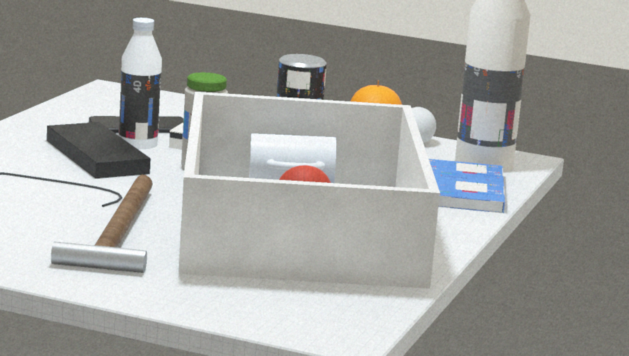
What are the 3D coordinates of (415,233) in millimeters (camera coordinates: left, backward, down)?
(-119, -2014, 65)

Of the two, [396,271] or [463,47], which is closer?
[396,271]

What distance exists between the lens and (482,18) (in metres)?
2.46

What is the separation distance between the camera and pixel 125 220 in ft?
6.97

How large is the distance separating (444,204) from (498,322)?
1.75 m

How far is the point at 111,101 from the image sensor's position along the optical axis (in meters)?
2.74

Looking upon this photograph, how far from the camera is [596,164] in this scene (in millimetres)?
5425

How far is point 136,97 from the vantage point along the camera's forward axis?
247.6cm

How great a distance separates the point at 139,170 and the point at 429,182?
1.677 ft

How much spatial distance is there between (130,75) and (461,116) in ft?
1.61

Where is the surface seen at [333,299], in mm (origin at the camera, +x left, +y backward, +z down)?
(-22, -1977, 140)

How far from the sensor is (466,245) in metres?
2.20

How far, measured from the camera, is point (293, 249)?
201.5 cm

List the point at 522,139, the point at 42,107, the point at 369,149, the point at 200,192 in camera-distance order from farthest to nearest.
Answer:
1. the point at 522,139
2. the point at 42,107
3. the point at 369,149
4. the point at 200,192

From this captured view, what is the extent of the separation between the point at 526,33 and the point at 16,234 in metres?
0.82

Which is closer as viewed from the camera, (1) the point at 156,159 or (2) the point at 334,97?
(1) the point at 156,159

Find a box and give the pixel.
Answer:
[98, 150]

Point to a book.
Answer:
(469, 185)

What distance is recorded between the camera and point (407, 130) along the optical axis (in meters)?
2.29
